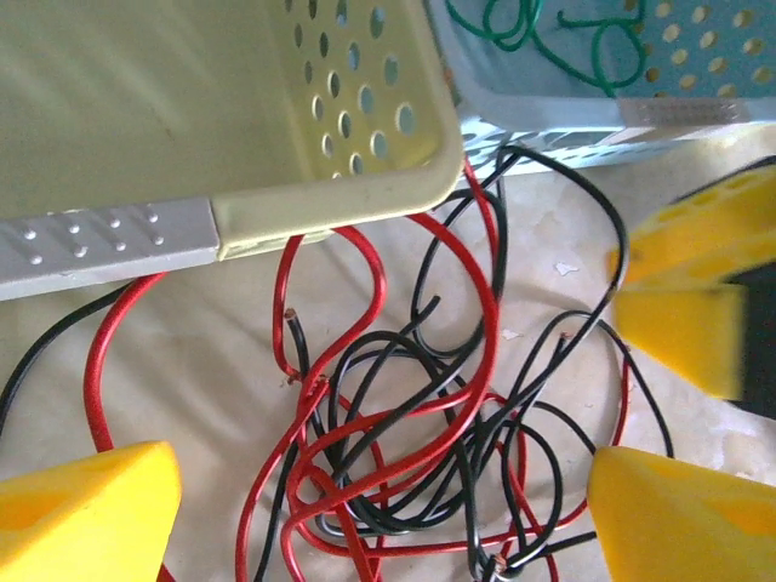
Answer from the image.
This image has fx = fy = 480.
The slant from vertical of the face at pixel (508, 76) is 89°.
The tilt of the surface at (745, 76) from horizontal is 88°.
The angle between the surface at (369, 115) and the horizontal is 86°.
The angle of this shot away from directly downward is 29°.
